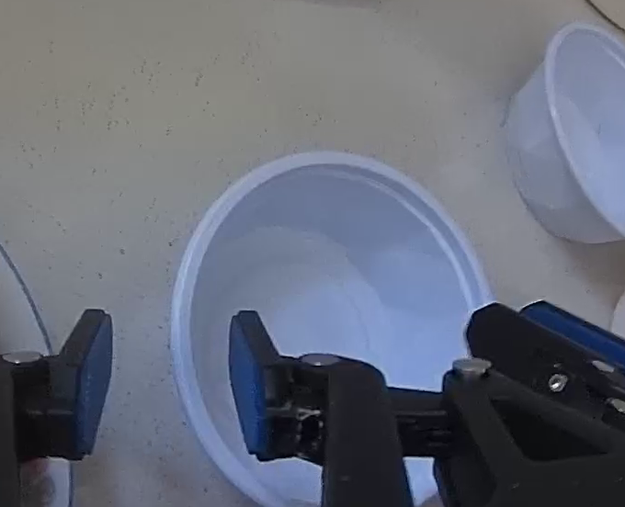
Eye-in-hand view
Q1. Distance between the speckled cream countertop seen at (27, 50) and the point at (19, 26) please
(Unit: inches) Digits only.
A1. 0.4

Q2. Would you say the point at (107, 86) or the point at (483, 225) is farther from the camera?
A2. point at (483, 225)

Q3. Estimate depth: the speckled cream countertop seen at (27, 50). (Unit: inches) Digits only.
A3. 9.1

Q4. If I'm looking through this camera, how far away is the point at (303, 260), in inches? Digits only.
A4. 9.1

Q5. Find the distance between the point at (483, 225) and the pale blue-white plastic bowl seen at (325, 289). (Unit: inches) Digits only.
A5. 4.6

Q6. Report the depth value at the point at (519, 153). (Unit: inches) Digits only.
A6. 13.1

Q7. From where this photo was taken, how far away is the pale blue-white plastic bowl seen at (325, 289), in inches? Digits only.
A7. 9.3

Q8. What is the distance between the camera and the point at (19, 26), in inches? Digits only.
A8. 9.1

